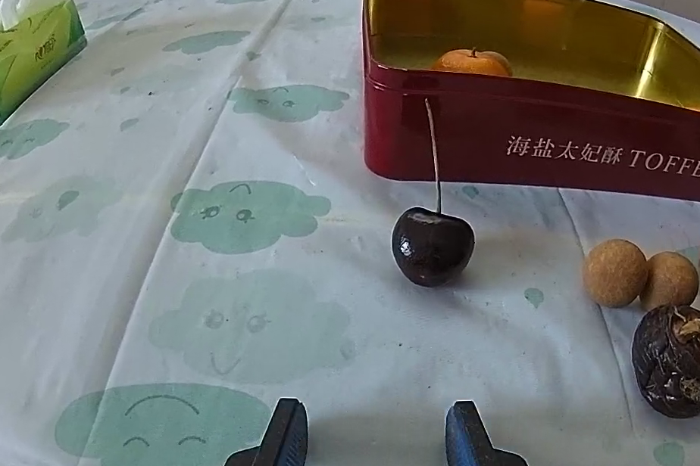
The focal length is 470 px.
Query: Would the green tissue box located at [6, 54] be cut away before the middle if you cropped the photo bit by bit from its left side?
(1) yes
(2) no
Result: 1
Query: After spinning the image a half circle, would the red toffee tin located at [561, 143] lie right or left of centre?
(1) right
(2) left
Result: 2
